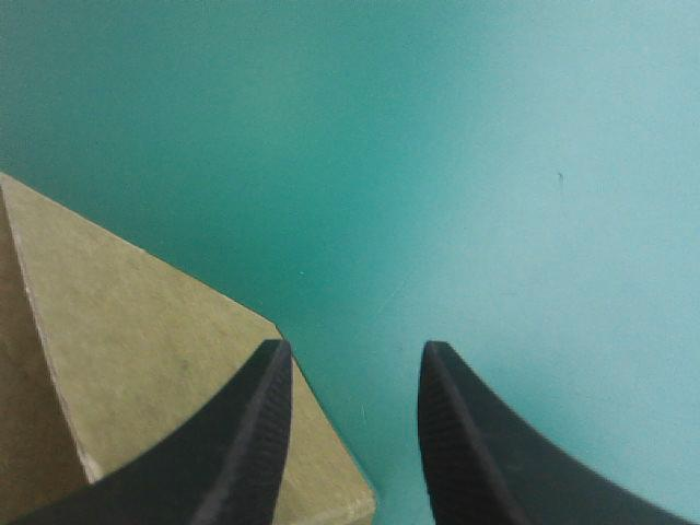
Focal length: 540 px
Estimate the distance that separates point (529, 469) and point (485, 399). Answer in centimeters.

Measured point to point, point (529, 469) and point (485, 399) are 2.1 cm apart.

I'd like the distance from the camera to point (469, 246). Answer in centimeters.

Point (469, 246) has a depth from the camera of 28.3 cm.

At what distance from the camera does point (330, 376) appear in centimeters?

Measured from the camera, point (330, 376) is 28.6 cm away.

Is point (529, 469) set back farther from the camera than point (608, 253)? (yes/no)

No.

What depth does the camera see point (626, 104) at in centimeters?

The range from the camera to point (626, 104) is 28.0 cm.

